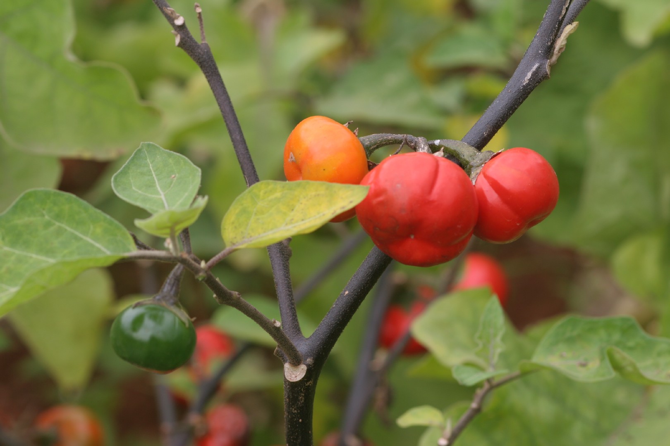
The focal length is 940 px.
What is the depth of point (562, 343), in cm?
39.5
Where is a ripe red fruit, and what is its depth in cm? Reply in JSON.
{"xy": [419, 208], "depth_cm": 30.5}
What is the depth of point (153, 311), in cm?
31.2
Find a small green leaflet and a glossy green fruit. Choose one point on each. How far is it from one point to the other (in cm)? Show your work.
Small green leaflet: at (285, 210), depth: about 29.7 cm
Glossy green fruit: at (153, 337), depth: about 30.8 cm
Offset across the image: about 6.0 cm
Depth offset = 30.8 - 29.7 = 1.1 cm
Total distance = sqrt(offset across the image^2 + depth offset^2) = sqrt(6.0^2 + 1.1^2) = 6.1 cm
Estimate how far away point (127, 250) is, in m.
0.297
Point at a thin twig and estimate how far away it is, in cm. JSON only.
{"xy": [227, 299], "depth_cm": 30.0}
